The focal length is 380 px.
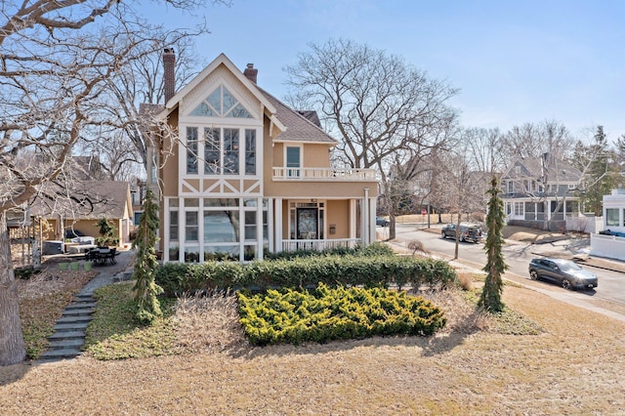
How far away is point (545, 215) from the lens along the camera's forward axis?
4219cm

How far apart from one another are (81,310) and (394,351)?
1047 cm

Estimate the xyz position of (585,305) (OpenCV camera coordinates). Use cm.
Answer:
(1201, 428, 1656)

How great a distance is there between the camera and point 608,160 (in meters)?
47.0

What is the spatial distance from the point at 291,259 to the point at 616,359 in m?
11.3

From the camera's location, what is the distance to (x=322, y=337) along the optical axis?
11102mm

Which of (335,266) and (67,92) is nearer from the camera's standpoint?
(67,92)

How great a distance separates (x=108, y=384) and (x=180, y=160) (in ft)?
32.9

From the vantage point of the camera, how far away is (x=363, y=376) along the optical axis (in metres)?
9.00

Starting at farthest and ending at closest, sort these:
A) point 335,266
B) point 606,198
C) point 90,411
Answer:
point 606,198
point 335,266
point 90,411

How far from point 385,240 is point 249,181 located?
24.1 metres

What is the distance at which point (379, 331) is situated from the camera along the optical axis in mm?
11641

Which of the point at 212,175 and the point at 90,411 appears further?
the point at 212,175

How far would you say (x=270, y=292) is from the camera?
13.5 metres

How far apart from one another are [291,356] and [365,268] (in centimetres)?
581

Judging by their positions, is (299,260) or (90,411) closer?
(90,411)

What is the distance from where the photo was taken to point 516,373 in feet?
30.9

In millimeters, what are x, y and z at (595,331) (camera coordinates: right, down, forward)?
(9481, 4143, 12625)

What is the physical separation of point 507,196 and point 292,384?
5236cm

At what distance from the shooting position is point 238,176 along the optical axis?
56.1ft

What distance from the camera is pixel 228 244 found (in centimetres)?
1717

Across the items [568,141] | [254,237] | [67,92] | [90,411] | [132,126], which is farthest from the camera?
[568,141]

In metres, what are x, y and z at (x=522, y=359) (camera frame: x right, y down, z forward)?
(5.73, 4.13, 10.24)
